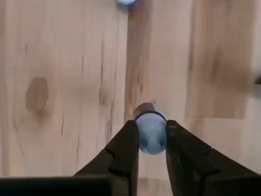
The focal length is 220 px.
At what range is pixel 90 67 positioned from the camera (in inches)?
6.41

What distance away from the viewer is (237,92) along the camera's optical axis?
0.161m

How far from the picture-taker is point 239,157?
16.8 cm

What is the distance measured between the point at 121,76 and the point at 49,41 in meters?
0.058

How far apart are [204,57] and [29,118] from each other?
0.138 metres

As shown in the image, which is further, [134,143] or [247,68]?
[247,68]

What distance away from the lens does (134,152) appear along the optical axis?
74 millimetres

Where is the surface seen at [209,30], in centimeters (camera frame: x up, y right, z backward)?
(4.8, 5.6, -15.5)

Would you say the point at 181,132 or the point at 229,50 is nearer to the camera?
the point at 181,132

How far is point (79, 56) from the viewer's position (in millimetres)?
162

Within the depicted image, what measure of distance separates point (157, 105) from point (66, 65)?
7.3cm

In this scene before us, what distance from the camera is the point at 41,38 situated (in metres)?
0.161

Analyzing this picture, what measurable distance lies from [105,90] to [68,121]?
0.038 meters

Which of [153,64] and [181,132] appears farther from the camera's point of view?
[153,64]

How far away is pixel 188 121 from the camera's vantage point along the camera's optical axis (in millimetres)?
166

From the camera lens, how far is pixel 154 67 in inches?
6.35

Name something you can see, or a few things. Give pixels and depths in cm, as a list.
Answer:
- white cap [150,124]: 11.0 cm

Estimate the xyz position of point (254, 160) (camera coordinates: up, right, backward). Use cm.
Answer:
(-4.7, 9.3, -16.7)
